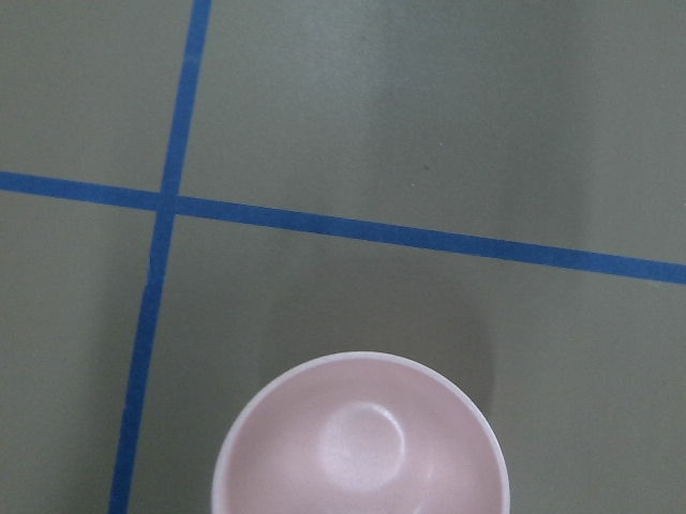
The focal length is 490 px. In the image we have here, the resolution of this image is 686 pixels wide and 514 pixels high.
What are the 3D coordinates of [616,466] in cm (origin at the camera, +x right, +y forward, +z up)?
(14.7, 26.5, -11.4)

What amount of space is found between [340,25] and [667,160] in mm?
193

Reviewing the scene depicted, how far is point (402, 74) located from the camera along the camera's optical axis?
10.64 inches

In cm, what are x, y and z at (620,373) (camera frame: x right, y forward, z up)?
(14.9, 26.6, -6.4)

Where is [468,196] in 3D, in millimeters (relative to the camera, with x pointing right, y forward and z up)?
(68, 269, 32)

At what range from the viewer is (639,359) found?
26.6 cm

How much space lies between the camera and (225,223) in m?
0.268

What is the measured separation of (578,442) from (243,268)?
20.3 cm

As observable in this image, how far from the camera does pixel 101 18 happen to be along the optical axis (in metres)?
0.271

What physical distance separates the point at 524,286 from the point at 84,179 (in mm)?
246

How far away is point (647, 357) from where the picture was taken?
0.267 metres

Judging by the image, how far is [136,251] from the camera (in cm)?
26.8

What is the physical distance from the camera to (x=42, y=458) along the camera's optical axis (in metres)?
0.265

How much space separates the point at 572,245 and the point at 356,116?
5.40 inches

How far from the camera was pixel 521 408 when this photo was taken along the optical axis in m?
0.266

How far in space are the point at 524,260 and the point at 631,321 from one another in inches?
2.62

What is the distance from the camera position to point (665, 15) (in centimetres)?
27.1

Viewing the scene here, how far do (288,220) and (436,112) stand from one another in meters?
0.100
